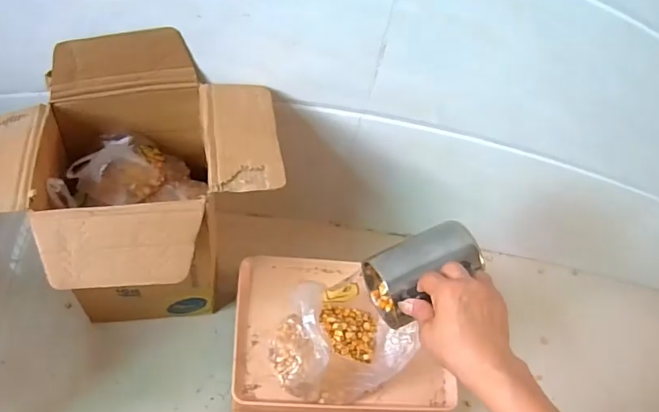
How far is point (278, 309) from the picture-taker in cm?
71.2

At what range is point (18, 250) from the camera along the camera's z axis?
0.805 meters

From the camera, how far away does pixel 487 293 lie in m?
0.418

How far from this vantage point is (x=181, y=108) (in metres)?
0.674

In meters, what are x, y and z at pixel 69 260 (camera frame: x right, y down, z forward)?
(-0.293, 0.052, 0.510)

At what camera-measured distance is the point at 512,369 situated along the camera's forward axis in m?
0.368

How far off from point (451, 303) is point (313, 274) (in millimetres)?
362

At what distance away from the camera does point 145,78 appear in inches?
25.29

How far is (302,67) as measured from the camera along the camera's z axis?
2.157ft

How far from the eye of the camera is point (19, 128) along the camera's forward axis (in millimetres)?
582

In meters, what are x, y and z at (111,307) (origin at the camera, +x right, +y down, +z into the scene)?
(-0.344, 0.153, 0.724)

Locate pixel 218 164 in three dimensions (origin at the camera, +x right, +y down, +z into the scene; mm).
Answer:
(-129, -51, 585)

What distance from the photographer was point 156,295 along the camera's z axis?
723mm
